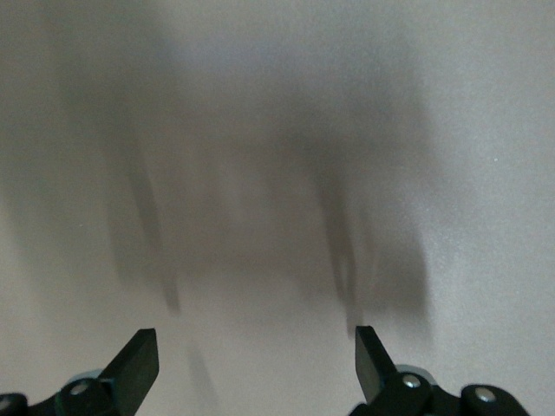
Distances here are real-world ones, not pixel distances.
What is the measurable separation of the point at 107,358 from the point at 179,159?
12.3 centimetres

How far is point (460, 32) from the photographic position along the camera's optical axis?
12.6 centimetres

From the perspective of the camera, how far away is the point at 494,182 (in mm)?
132

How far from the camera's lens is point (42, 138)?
0.175 m

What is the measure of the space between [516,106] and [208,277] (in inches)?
5.88

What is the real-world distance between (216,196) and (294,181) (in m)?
0.038

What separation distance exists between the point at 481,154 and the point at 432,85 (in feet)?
0.110

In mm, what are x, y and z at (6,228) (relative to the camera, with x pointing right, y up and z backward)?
(-155, -11, -189)

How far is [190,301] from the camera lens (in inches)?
6.65

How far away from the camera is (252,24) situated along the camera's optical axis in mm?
142

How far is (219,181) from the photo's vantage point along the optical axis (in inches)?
6.15

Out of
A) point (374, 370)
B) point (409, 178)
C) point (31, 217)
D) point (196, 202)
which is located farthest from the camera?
point (31, 217)

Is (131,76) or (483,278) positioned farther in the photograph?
(131,76)

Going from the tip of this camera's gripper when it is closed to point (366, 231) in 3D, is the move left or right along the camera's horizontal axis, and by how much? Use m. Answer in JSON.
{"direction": "right", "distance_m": 0.048}

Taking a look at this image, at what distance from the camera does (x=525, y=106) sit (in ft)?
0.411

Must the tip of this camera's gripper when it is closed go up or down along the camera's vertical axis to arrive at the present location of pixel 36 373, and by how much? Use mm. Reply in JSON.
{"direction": "down", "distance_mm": 39}

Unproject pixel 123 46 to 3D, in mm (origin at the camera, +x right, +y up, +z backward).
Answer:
(-74, 77, -157)

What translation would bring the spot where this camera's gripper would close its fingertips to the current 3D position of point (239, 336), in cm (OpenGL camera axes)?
(-0.9, -0.3, -0.2)

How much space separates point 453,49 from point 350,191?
0.067 m

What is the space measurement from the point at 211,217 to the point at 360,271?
0.240 ft

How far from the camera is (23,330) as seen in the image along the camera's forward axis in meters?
0.198

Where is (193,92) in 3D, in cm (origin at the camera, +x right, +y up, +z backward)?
(-3.9, 5.4, -15.3)

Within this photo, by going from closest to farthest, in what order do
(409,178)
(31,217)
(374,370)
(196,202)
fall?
(374,370) < (409,178) < (196,202) < (31,217)

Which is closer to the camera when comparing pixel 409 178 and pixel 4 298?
pixel 409 178

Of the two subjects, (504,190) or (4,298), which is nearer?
(504,190)

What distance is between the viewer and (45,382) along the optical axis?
7.89 inches

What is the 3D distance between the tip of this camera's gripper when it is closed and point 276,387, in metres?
0.031
